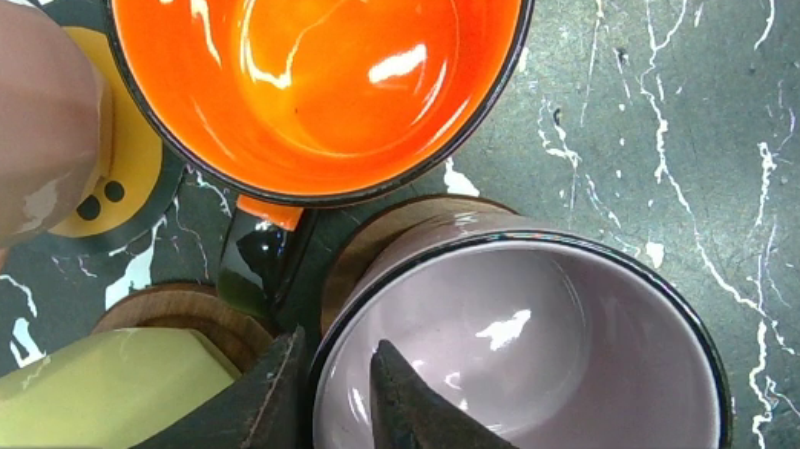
**Were the mauve cup located at (540, 328) and the orange-red cup located at (314, 49) swapped, would the camera then see the mauve cup located at (540, 328) to the right or left of the orange-red cup located at (314, 49)?
A. right B. left**
B. left

**In a horizontally flipped copy of this photo, which side of the mauve cup located at (540, 328) would the orange-red cup located at (314, 49) be on: right or left?
A. right B. left**
A. right

